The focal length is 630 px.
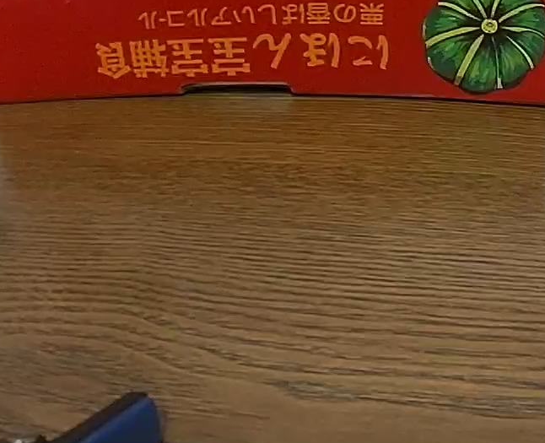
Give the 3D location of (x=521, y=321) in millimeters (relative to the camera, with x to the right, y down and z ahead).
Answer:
(74, 30, 174)

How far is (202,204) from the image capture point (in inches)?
9.39

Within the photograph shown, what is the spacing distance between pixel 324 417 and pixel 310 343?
2.7 cm

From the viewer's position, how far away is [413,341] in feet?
0.568

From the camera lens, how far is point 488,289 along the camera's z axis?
187 mm

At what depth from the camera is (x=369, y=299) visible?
18.8cm

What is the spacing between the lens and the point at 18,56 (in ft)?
1.059

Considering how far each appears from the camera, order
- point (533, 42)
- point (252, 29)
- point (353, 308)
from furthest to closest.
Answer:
1. point (252, 29)
2. point (533, 42)
3. point (353, 308)

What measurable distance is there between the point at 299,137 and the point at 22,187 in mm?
126

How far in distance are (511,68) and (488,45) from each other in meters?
0.016

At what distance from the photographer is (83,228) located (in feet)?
0.770

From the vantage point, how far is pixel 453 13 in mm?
265

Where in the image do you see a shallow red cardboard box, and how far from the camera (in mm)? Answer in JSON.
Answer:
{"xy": [272, 42], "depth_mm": 293}

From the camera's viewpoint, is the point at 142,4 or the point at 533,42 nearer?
the point at 533,42

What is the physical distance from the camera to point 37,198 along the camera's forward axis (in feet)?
0.838

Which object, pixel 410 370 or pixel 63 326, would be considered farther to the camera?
pixel 63 326

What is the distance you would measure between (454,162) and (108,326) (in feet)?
0.492

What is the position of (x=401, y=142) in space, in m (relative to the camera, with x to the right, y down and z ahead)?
(0.055, -0.035, 0.266)
